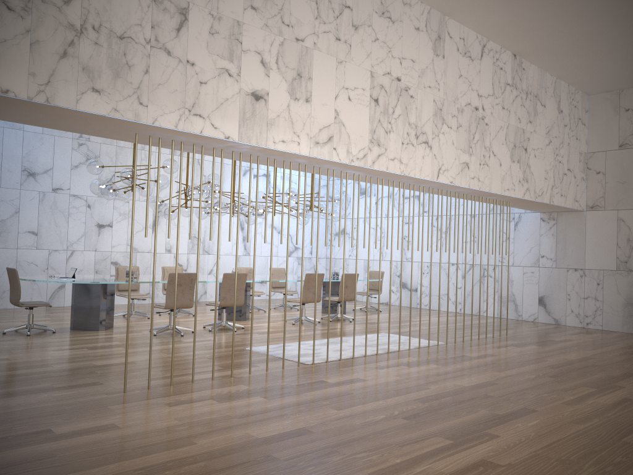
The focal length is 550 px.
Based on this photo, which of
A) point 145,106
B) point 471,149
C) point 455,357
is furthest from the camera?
point 471,149

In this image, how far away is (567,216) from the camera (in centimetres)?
1206

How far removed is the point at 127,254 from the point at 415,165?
8157 mm

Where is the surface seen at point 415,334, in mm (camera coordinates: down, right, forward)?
(1723, 1745, 9703)

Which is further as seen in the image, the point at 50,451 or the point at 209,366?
the point at 209,366

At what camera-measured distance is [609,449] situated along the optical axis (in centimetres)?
404

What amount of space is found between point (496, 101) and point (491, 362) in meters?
4.43

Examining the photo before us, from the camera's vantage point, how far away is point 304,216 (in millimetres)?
6658

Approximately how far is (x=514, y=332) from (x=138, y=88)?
8.39m

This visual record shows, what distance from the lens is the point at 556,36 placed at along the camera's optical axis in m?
8.83

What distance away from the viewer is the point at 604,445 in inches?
163

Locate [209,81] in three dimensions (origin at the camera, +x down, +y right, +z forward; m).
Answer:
(-1.55, -1.06, 5.45)

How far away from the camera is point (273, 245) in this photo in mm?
16152

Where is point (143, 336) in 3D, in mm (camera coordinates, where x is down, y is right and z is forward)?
(1528, -2678, 8497)

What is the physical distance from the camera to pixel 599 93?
1169 centimetres

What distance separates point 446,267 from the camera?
1430 cm

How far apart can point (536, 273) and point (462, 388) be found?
761cm

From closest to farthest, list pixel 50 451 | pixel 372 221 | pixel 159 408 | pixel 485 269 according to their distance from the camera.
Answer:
pixel 50 451 → pixel 159 408 → pixel 485 269 → pixel 372 221

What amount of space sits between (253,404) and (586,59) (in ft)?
28.3

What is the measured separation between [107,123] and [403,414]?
3741mm

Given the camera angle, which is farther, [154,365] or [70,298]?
[70,298]

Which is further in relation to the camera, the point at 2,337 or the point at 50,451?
the point at 2,337

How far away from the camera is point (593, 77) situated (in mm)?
10706
